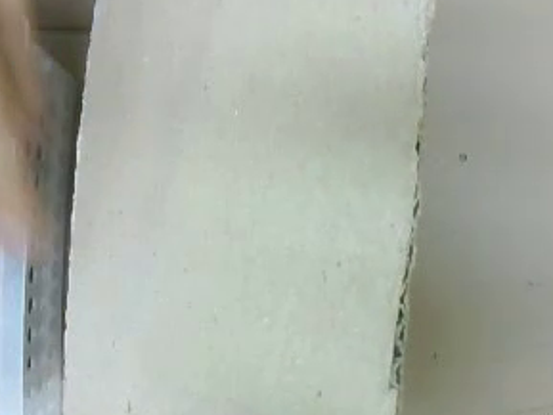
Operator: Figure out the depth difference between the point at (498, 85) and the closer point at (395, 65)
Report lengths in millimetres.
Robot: 186mm
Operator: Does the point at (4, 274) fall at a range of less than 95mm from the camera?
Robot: nope
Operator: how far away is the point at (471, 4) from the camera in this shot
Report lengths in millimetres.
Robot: 287mm
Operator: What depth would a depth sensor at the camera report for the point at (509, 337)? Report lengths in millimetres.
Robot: 283mm
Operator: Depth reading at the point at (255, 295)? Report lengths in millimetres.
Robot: 120mm
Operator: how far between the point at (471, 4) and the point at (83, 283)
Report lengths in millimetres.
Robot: 206mm
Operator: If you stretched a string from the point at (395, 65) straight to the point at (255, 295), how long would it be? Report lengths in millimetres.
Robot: 47mm
